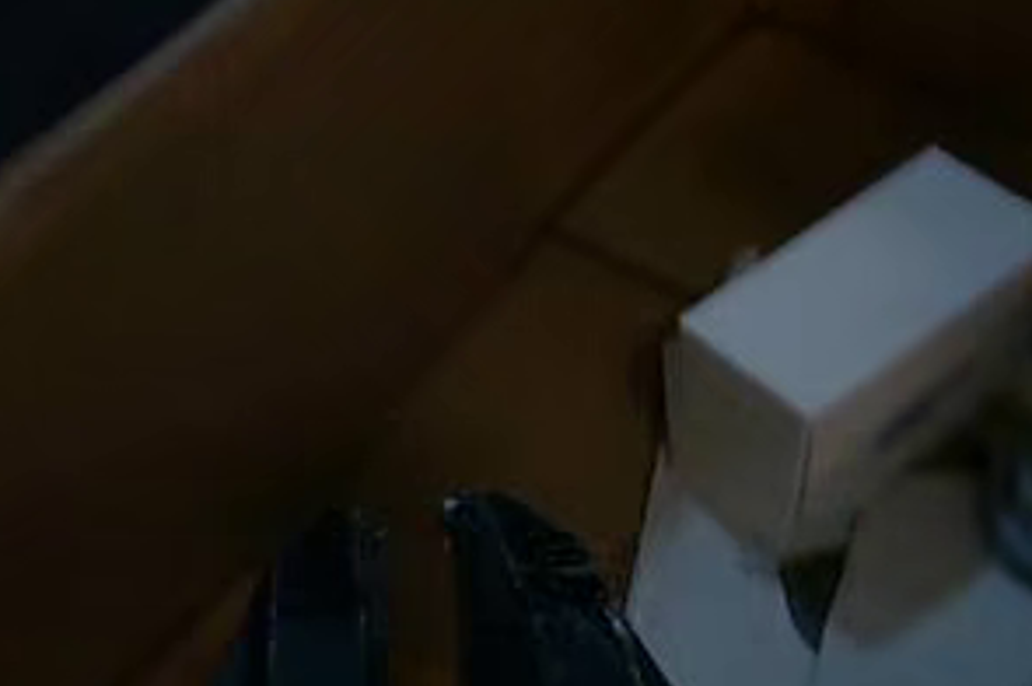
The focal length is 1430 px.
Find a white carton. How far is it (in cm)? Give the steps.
Location: (869, 337)
Opposite edges: (694, 492), (1006, 190)
Size in pixels = sqrt((1006 - 694)^2 + (492 - 190)^2) = 434 px
Physical size ≈ 11.2 cm
Distance from the camera = focal length * physical size / size in pixels = 1430 * 11.2 / 434 = 36.9 cm
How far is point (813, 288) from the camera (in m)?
0.357
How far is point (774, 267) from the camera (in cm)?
36.1
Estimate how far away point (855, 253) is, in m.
0.361
